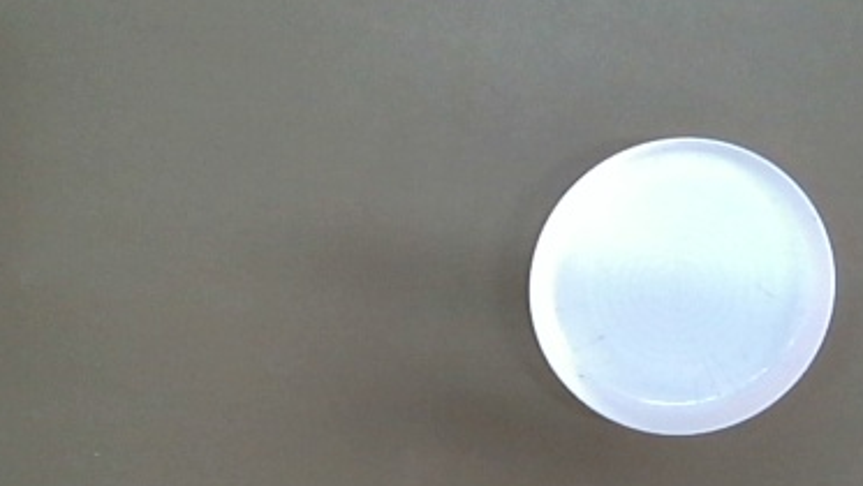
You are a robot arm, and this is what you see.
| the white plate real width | 18.5 cm |
